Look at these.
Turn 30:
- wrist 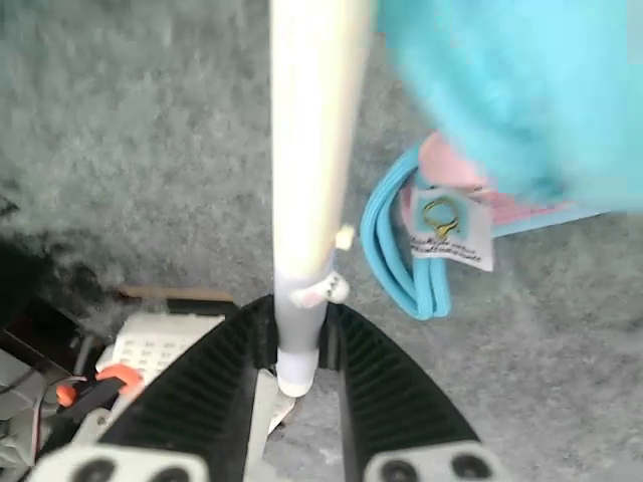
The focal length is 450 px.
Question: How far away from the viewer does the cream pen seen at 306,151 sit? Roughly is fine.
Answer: Approx. 8cm

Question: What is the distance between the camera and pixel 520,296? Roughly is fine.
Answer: Approx. 19cm

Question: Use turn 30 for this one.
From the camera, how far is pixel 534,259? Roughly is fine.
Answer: Approx. 18cm

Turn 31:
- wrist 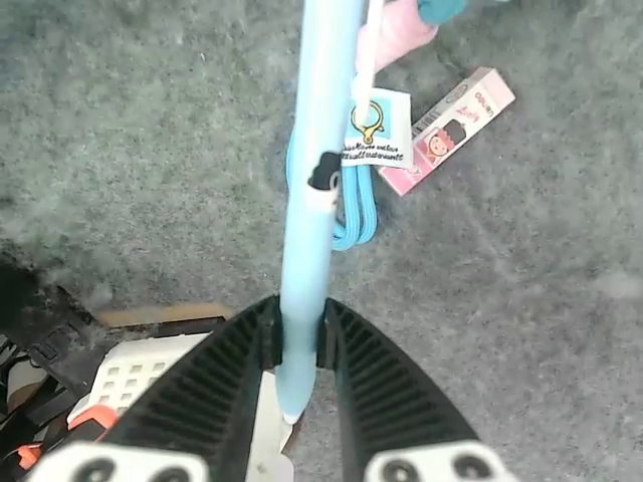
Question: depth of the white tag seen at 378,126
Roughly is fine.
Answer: Approx. 18cm

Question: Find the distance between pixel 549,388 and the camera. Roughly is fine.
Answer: Approx. 25cm

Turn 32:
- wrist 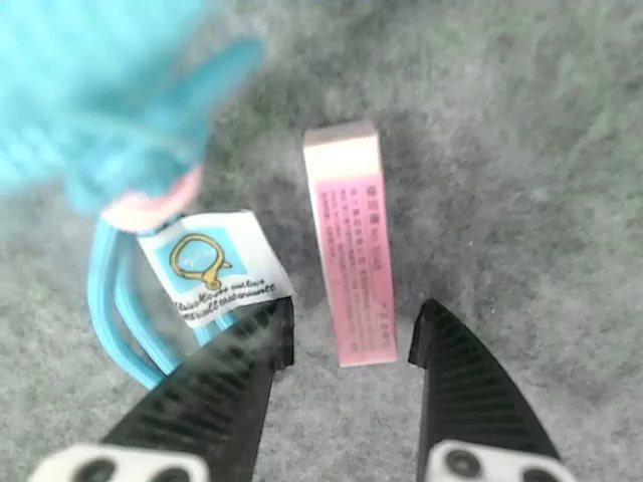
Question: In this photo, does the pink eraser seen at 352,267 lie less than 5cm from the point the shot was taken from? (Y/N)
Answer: N

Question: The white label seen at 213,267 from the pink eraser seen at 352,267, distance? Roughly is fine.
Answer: Approx. 4cm

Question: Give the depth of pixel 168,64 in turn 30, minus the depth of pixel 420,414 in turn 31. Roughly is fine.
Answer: 6cm

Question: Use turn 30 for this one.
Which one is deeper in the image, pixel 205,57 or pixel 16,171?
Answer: Pixel 16,171

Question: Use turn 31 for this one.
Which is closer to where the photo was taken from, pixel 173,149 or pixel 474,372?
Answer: Pixel 173,149

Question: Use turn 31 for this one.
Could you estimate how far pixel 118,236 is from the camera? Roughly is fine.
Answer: Approx. 21cm

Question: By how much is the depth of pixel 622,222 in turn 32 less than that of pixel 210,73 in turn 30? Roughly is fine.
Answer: 4cm

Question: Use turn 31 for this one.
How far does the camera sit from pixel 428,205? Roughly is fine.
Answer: Approx. 21cm

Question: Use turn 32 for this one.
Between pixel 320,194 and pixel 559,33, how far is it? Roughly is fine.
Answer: Approx. 6cm

